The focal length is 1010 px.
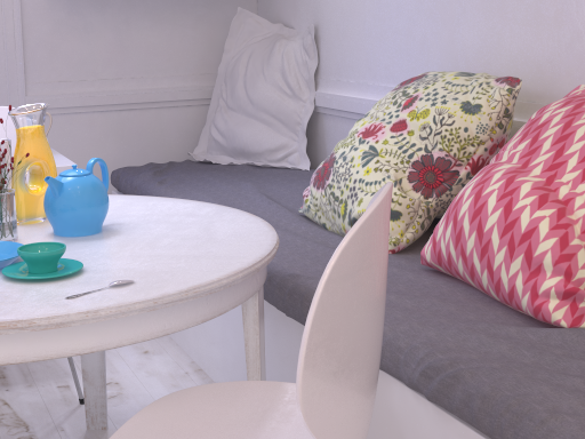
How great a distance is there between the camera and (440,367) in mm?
1789

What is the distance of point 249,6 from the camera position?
174 inches

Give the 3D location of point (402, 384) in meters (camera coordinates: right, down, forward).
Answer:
(0.21, 0.31, 1.95)

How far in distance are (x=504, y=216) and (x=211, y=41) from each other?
258 cm

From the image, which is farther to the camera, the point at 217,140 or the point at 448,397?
the point at 217,140

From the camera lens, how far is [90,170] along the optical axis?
7.16 feet

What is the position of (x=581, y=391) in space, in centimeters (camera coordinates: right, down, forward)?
(45, 26, 163)

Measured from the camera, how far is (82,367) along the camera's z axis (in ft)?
8.78

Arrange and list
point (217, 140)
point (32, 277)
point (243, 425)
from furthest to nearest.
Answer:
point (217, 140)
point (32, 277)
point (243, 425)

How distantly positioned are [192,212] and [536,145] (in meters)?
0.78

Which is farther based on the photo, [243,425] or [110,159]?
[110,159]

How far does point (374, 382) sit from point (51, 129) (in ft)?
9.88

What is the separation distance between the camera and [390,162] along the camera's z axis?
2.61m

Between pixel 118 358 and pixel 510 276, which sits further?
pixel 118 358

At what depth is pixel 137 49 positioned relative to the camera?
4.26m

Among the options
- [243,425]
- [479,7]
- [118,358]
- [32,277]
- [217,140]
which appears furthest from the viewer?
[217,140]

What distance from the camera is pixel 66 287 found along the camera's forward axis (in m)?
1.73

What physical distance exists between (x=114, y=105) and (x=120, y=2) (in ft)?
1.43

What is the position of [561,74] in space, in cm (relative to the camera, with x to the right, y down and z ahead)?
(68, -37, 259)

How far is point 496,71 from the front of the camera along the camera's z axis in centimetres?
284

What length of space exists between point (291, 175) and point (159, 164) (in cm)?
66

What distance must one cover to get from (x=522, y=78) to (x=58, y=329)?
160 centimetres

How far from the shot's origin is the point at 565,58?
8.43 ft
